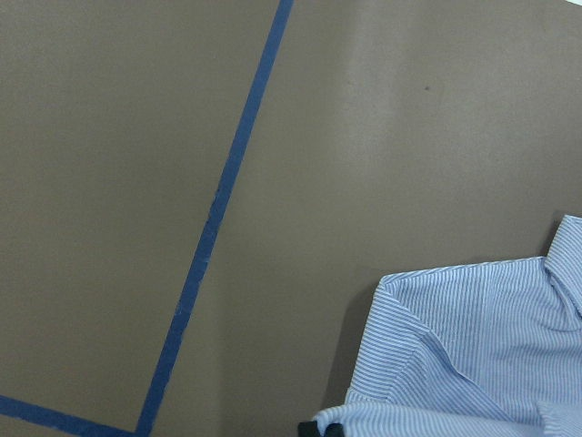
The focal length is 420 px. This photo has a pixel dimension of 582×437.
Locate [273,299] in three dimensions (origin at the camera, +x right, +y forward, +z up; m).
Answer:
(-0.012, 0.275, -0.051)

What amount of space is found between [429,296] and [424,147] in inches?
4.20

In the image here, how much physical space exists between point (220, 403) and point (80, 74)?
238mm

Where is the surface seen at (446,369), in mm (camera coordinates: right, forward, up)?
(100, 274, -96)

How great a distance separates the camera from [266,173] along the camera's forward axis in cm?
29.0

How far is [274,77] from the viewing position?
0.306 metres

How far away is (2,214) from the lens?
267 mm

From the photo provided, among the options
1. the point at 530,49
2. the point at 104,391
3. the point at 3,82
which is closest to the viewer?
the point at 104,391

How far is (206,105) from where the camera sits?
29.6 centimetres

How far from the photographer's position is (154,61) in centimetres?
29.8

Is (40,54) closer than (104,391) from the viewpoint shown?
No

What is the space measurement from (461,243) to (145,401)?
0.231 meters

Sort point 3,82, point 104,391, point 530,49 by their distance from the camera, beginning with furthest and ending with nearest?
1. point 530,49
2. point 3,82
3. point 104,391

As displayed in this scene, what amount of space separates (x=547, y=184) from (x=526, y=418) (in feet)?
0.540

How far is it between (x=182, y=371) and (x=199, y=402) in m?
0.021

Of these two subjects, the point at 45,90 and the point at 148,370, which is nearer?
the point at 148,370

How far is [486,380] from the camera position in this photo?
279mm

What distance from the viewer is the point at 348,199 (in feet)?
0.960

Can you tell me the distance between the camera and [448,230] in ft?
0.975

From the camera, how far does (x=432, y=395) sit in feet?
0.893

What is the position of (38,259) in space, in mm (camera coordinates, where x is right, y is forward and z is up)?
(-158, 265, -24)

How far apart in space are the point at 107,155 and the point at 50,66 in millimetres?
76
